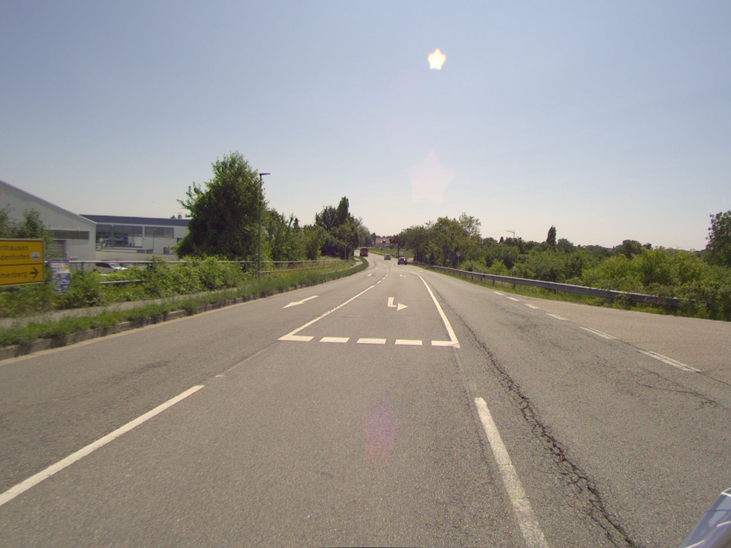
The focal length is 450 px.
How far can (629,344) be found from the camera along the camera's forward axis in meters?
8.24

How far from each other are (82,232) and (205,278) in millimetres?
47159

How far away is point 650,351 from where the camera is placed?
25.8ft

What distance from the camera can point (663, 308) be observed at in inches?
584

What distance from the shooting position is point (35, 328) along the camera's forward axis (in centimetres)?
764

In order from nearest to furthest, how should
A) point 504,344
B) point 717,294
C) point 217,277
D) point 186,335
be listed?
1. point 504,344
2. point 186,335
3. point 717,294
4. point 217,277

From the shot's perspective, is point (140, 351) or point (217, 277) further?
point (217, 277)

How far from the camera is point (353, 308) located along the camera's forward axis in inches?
541

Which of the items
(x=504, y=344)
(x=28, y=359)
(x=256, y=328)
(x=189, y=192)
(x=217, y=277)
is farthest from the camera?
(x=189, y=192)

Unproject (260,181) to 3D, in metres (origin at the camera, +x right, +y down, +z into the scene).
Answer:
(-5.94, -5.05, 25.64)

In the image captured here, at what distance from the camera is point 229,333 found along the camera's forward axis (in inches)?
352

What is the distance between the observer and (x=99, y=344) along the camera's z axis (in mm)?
7801

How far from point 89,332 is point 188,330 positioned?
5.70 ft

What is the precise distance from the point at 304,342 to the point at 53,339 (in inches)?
163

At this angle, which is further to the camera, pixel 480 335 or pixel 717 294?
pixel 717 294

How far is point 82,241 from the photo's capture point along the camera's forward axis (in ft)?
184

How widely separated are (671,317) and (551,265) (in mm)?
39634

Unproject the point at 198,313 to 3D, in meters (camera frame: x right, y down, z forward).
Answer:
(-4.50, 1.02, 12.33)

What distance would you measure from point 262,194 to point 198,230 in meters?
4.23

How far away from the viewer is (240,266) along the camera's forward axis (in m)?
23.6

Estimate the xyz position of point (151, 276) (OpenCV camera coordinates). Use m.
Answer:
(-7.17, 0.06, 15.29)

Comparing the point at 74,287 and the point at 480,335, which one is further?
the point at 74,287

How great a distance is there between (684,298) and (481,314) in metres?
7.38
